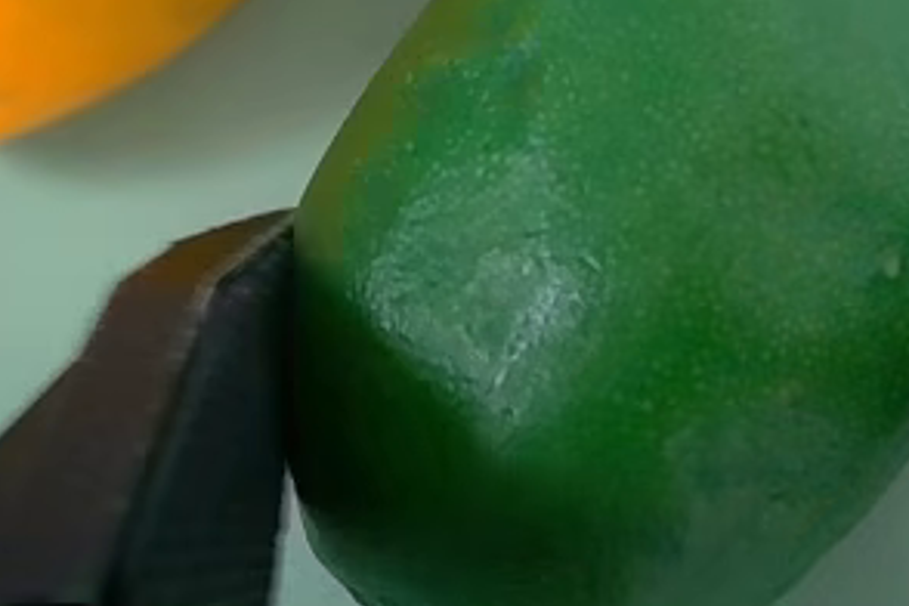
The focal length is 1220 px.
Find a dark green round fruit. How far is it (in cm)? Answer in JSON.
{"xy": [669, 221], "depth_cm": 7.6}
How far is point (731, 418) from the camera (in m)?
0.076
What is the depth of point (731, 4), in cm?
8.0
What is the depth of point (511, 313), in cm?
7.6
